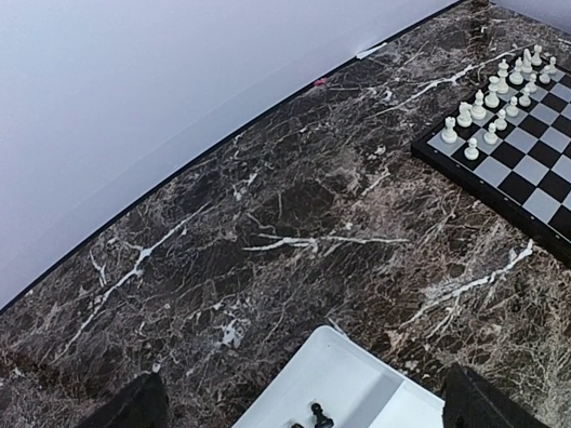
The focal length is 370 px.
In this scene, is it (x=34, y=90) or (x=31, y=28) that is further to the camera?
(x=34, y=90)

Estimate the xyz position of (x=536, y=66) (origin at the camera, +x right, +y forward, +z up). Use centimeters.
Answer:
(35.5, 41.1, 20.5)

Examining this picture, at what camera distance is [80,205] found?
1.543 feet

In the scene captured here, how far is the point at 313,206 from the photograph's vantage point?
403mm

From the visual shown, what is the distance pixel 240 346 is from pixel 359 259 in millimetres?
140

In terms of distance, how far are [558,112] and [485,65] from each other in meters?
0.150

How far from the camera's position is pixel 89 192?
468 mm

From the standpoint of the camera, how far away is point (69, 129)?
0.402 m

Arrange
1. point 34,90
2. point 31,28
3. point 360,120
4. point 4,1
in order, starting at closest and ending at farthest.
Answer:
point 4,1
point 31,28
point 34,90
point 360,120

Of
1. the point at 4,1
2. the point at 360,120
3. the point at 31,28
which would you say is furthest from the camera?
the point at 360,120

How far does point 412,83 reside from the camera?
476 millimetres

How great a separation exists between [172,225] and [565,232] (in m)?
0.434

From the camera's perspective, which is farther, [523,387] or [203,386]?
[203,386]

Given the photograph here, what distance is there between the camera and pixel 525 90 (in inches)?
14.48

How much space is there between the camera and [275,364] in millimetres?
313

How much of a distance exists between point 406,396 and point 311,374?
8.1 centimetres

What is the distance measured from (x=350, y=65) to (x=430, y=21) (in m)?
0.196

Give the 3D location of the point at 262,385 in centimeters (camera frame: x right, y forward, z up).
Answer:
(-2.1, 30.5, -15.1)

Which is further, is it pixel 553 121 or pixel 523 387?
pixel 553 121

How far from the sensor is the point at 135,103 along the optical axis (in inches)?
17.09

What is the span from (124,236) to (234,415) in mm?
275

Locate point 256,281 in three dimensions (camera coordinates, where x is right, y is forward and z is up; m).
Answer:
(-0.029, 0.368, -0.068)

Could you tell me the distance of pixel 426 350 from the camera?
0.283 m
